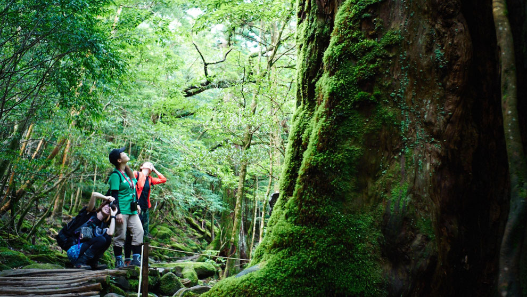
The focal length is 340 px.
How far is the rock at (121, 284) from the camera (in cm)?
569.1
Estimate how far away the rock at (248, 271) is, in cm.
275.8
